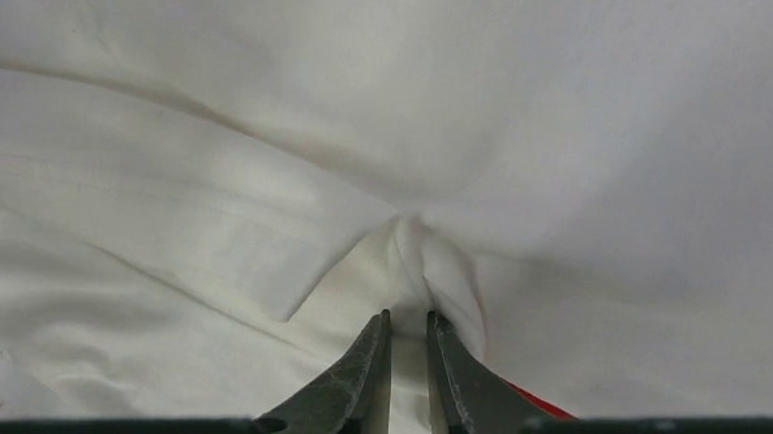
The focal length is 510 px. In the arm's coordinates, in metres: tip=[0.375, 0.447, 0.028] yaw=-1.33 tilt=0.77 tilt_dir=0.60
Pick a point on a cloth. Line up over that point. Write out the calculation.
Cloth: at (563, 146)
Going straight down, the gripper lands at: (417, 321)
Gap right in the picture ≈ 0.042 m
Gap up in the picture ≈ 0.052 m
Picture right, in the arm's axes = (cos(yaw), sin(yaw)) = (cos(-1.33), sin(-1.33)) = (0.238, -0.971)
Picture up, in the arm's axes = (-sin(yaw), cos(yaw)) = (0.971, 0.238)
Move = gap right · picture right + gap up · picture up = 0.042 · (0.238, -0.971) + 0.052 · (0.971, 0.238) = (0.060, -0.028) m
Goal = tip + move = (0.375, 0.447) + (0.060, -0.028) = (0.435, 0.419) m
Distance to move = √(0.060² + (-0.028)²) = 0.066 m
Lined up already (within 0.02 m)? 0.066 ≥ 0.02, so no
